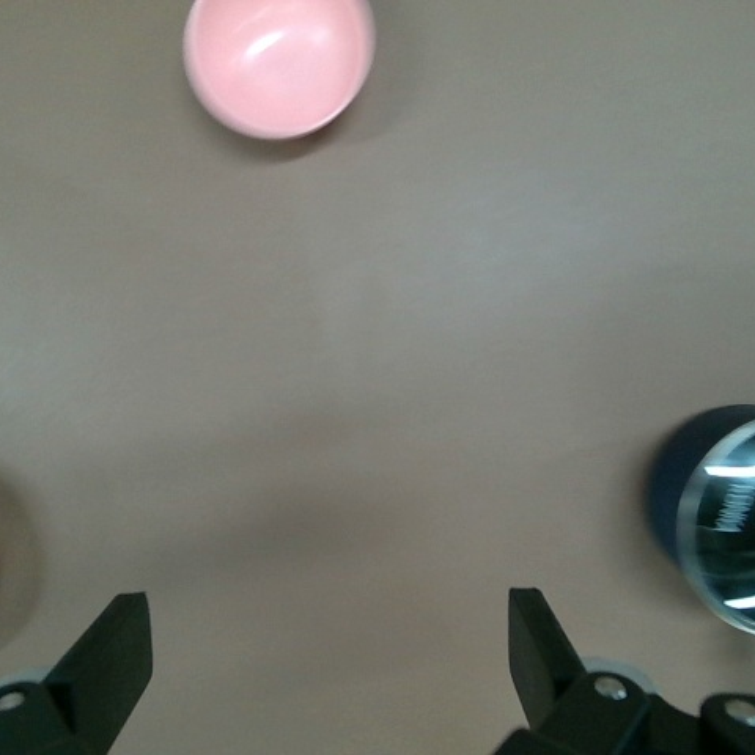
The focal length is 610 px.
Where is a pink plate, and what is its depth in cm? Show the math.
Pixel: (274, 66)
Opposite edges: (186, 69), (368, 69)
Apparent size = 368 - 186 = 182 px
Real size ≈ 14.1 cm
Depth = focal length * real size / apparent size = 610 * 14.1 / 182 = 47.3 cm
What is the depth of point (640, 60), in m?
0.488
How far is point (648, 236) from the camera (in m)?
0.499
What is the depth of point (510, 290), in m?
0.508
